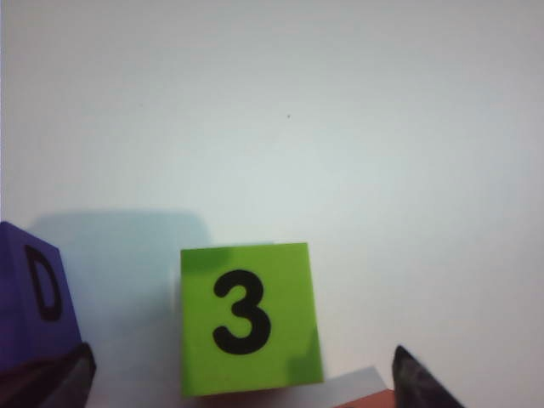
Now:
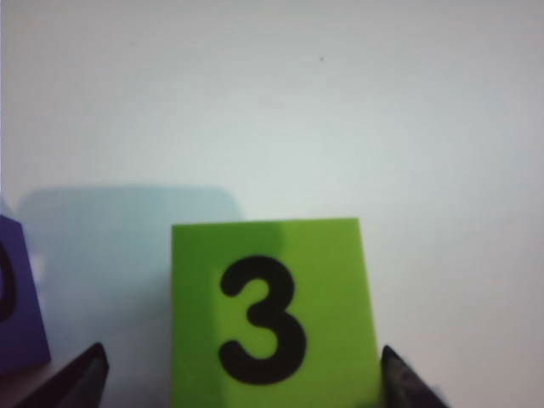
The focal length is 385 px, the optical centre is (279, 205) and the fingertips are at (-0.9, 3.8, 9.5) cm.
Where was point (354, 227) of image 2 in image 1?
[305, 249]
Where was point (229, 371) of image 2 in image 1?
[219, 346]
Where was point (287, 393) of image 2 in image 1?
[258, 361]
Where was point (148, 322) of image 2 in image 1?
[156, 322]
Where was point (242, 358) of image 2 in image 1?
[228, 337]
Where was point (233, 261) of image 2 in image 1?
[222, 274]
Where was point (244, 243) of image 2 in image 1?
[230, 261]
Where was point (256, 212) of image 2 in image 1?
[229, 234]
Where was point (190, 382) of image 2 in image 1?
[195, 353]
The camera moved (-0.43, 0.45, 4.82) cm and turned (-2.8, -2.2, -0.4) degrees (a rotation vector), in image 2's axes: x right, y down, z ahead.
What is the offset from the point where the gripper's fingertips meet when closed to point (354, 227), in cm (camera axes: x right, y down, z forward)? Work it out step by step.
Match in image 1: (305, 249)
Lens distortion: small
With the camera's turn undone = (305, 249) rotated by (2.8, 2.2, 0.4) degrees = (320, 230)
Parallax in x = 320 - 354 = -34 px
Pixels from centre = 320 - 279 = 41 px
Depth = (focal length × move right - pixels from centre × move ahead) / parallax = (385 × (-0.43) - 41 × 4.82) / (-34) = (-165.55 - 197.62) / (-34) = -363.17 / (-34) = 10.7 cm
Right of the camera = (x - centre x) × depth / focal length = (354 - 279) × 10.7 / 385 = 2.1 cm
Down from the camera = (y - centre y) × depth / focal length = (227 - 205) × 10.7 / 385 = 0.6 cm
From the fingertips = (right, down, depth) - fingertips = (2.1, 0.6, 10.7) - (-0.9, 3.8, 9.5) = (3.0, -3.2, 1.2) cm
Would closing now pinch that exact spot? no
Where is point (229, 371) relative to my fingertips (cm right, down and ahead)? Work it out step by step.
Match in image 1: (219, 346)
Lens distortion: small
With the camera's turn undone = (219, 346) rotated by (2.8, 2.2, 0.4) degrees = (234, 324)
Parallax in y = 324 - 371 = -47 px
Pixels from centre = 324 - 205 = 119 px
Depth = (focal length × move down - pixels from centre × move ahead) / parallax = (385 × 0.45 - 119 × 4.82) / (-47) = (173.25 - 573.58) / (-47) = -400.33 / (-47) = 8.5 cm
Right of the camera = (x - centre x) × depth / focal length = (229 - 279) × 8.5 / 385 = -1.1 cm
Down from the camera = (y - centre y) × depth / focal length = (371 - 205) × 8.5 / 385 = 3.7 cm
From the fingertips = (right, down, depth) - fingertips = (-1.1, 3.7, 8.5) - (-0.9, 3.8, 9.5) = (-0.2, -0.1, -1.0) cm
Would closing now pinch that exact spot? yes
